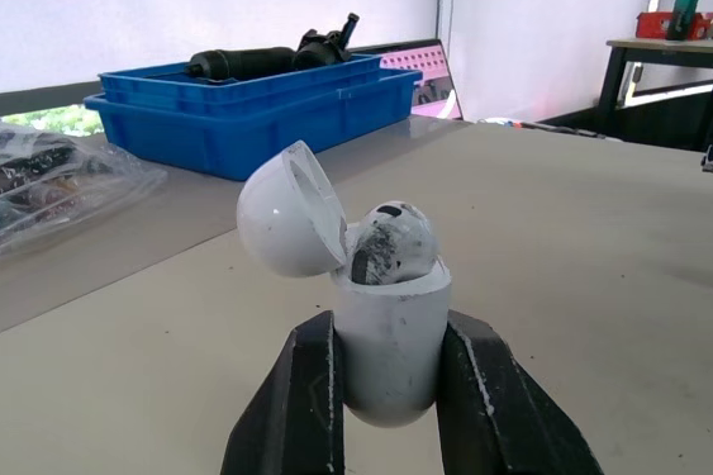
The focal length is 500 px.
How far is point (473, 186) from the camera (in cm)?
43.9
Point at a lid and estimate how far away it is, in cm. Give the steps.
Position in the image: (290, 218)
Endpoints: (260, 167), (320, 273)
Size in pixels = sqrt((320 - 260)^2 + (273 - 167)^2) = 122 px
Physical size: about 1.9 cm
Depth = focal length * physical size / size in pixels = 500 * 1.9 / 122 = 7.8 cm
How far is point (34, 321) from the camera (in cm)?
26.5
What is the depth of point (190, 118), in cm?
44.4
